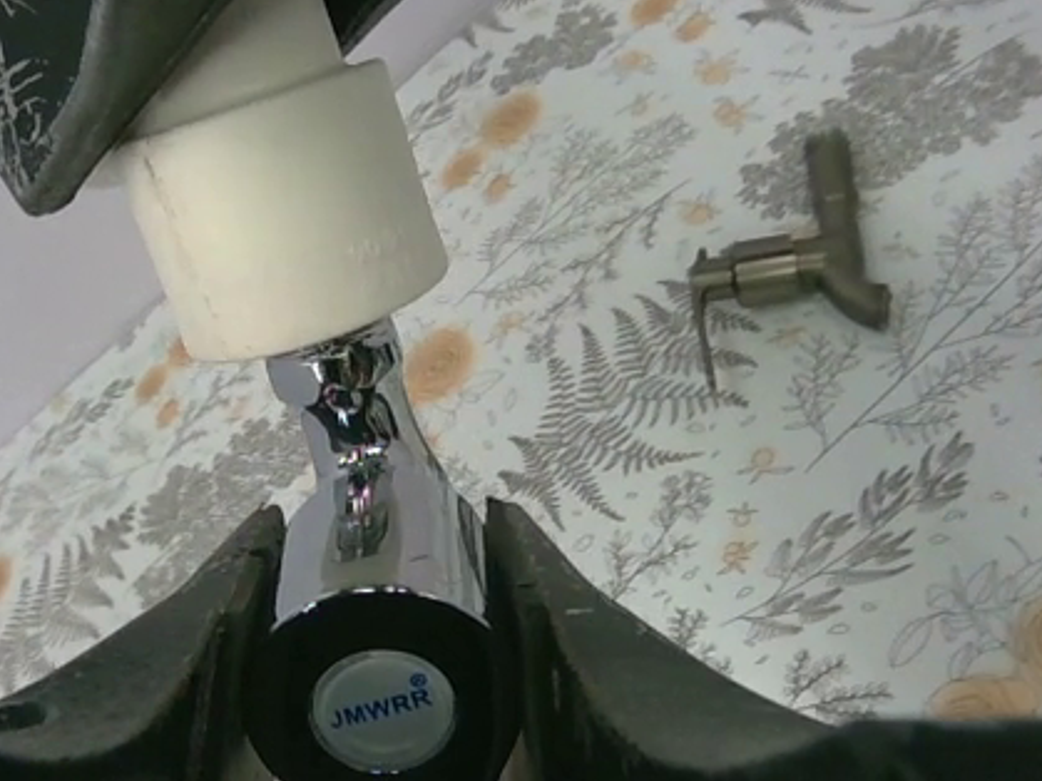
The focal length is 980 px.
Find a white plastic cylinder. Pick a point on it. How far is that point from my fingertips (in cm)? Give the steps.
Where the fingertips would meet: pixel (389, 534), depth ~ 14.9 cm
White plastic cylinder: pixel (269, 172), depth ~ 11.4 cm
Ahead = object depth - fingertip depth = 11.4 - 14.9 = -3.5 cm
Right of the fingertips ~ -1.3 cm
Down from the fingertips ~ -4.7 cm
Distance = sqrt(ahead**2 + right**2 + down**2) = sqrt((-3.5)**2 + (-1.3)**2 + (-4.7)**2) = 6.0 cm
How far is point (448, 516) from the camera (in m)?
0.122
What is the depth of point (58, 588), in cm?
62.5
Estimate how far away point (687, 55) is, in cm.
53.7
